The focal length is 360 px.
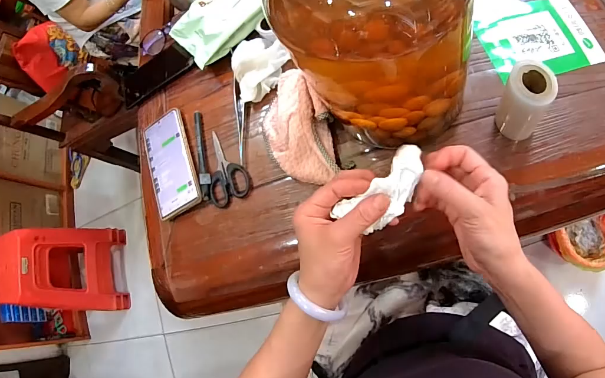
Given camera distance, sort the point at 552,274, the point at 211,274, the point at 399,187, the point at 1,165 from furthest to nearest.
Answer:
1. the point at 1,165
2. the point at 552,274
3. the point at 211,274
4. the point at 399,187

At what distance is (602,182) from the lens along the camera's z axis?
32.3 cm

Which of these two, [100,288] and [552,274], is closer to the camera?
[552,274]

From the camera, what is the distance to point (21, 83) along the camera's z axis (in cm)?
91.2

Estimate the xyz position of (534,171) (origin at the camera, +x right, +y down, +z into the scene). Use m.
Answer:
(0.266, -0.025, 0.354)

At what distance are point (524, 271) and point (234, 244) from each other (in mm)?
348

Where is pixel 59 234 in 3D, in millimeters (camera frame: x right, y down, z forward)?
(-873, 144, 1079)

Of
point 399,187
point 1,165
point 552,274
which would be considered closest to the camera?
point 399,187

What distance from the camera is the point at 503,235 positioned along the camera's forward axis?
24.9cm

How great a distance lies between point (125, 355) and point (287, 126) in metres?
1.321

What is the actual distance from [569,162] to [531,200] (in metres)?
0.069

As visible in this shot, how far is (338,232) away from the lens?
0.285 metres

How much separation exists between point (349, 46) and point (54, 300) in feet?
4.282

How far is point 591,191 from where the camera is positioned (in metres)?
0.330

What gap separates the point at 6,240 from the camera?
93.3cm

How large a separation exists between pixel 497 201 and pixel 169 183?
0.426m

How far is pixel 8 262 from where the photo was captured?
921mm

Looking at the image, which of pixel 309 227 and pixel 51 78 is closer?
pixel 309 227

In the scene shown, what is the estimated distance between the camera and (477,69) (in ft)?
1.300

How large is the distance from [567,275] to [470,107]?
2.750 feet

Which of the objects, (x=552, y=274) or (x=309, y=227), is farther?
(x=552, y=274)

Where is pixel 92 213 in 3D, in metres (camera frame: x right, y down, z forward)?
(-0.995, 0.099, 1.511)

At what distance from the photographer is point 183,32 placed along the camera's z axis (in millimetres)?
526
